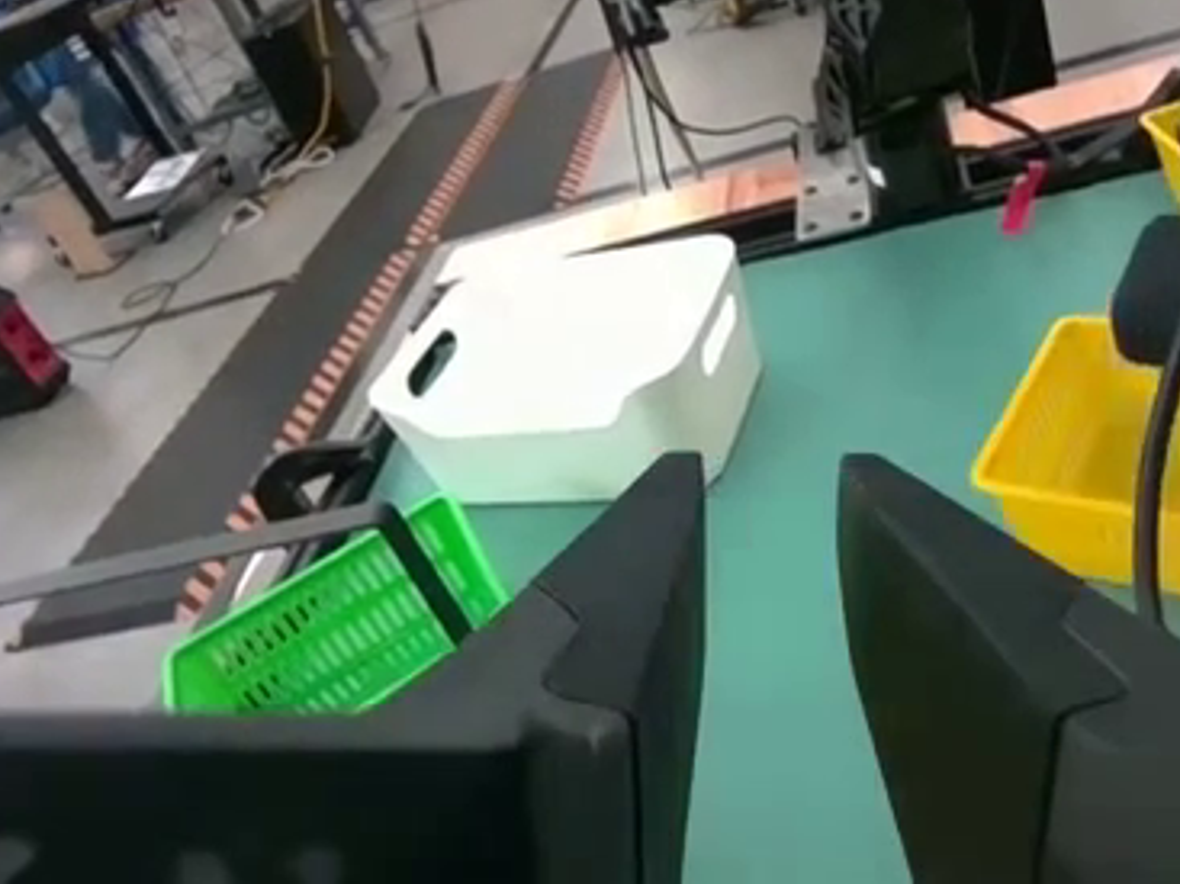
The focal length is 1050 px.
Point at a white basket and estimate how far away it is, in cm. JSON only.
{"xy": [573, 371], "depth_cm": 64.3}
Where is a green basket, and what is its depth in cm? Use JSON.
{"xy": [335, 638], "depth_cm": 51.0}
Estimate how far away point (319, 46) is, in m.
3.957
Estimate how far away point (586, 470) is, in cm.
53.2
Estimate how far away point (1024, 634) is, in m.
0.067
